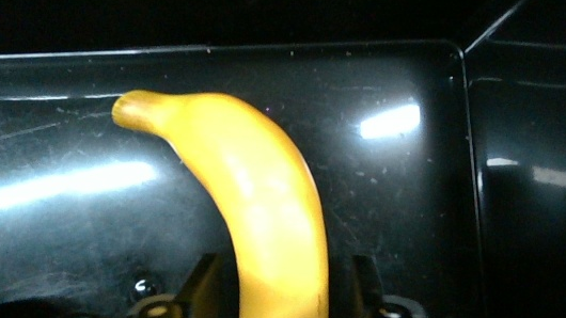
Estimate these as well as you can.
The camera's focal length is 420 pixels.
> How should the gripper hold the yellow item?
Gently, around its middle
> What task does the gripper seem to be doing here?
It seems to be reaching for or handling a banana in a shiny black container.
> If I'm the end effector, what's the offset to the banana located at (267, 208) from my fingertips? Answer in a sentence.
Seen from the gripper's frame, the fingertips reach the banana located at (267, 208) by moving 0.005 meters to the left, 0.039 meters up and 0.017 meters back.
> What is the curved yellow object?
It is a banana, possibly a toy or artificial one.
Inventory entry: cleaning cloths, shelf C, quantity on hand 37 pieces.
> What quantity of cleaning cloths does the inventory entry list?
The entry lists 37 pieces.
